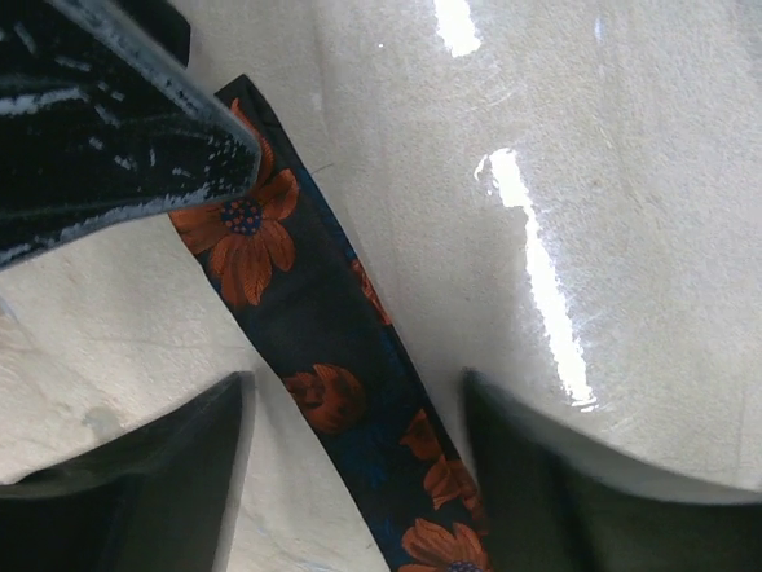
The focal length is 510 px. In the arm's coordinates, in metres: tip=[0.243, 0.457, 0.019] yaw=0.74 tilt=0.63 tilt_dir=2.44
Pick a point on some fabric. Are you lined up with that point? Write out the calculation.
Fabric: pixel (272, 249)
Going straight down, the gripper lands at: (353, 379)
Offset right in the picture ~ -0.018 m
Offset up in the picture ~ 0.040 m
Picture right, in the arm's axes = (cos(yaw), sin(yaw)) = (cos(0.74), sin(0.74)) = (0.738, 0.674)
Picture up, in the arm's axes = (-sin(yaw), cos(yaw)) = (-0.674, 0.738)
Move = offset right * picture right + offset up * picture up = -0.018 * (0.738, 0.674) + 0.040 * (-0.674, 0.738) = (-0.040, 0.017) m
New position = tip + move = (0.243, 0.457) + (-0.040, 0.017) = (0.203, 0.474) m
Distance to move = sqrt((-0.040)**2 + 0.017**2) = 0.043 m
Lined up (within 0.02 m)? 0.043 >= 0.02, so no
